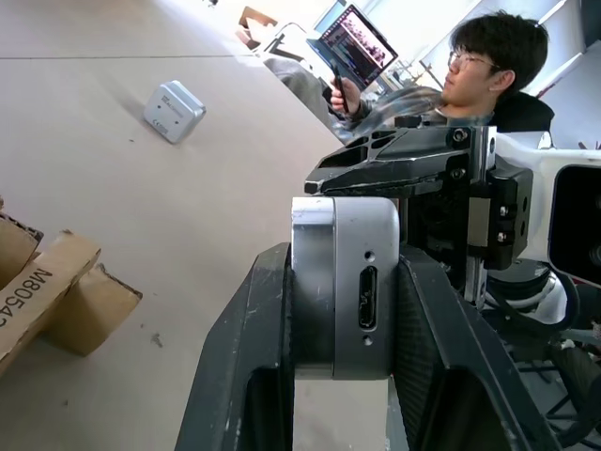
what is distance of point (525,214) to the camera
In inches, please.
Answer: 5.4 inches
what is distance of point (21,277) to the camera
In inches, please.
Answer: 5.3 inches
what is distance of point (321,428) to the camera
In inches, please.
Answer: 9.5 inches
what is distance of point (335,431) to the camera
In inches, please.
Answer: 9.8 inches
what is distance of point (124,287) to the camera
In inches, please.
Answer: 6.2 inches
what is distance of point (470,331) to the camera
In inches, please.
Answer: 2.4 inches
